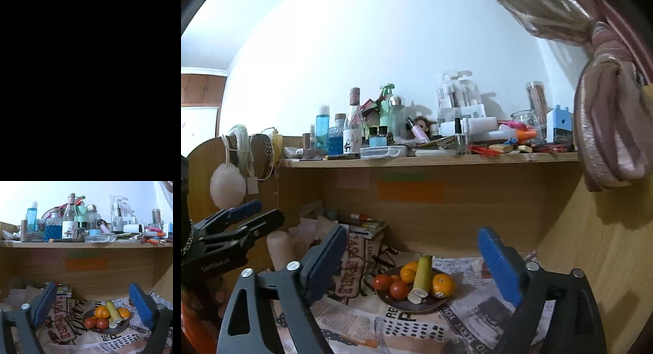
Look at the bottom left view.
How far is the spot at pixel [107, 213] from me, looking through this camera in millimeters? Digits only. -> 506
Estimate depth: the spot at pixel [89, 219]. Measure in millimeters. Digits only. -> 399
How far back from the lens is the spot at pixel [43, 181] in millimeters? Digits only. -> 424
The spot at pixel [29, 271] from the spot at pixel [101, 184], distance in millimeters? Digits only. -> 598
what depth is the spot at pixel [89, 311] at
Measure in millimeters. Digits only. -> 507
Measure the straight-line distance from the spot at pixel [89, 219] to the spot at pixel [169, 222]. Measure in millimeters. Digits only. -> 472
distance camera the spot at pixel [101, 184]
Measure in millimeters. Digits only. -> 462
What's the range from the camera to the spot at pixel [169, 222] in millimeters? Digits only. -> 458
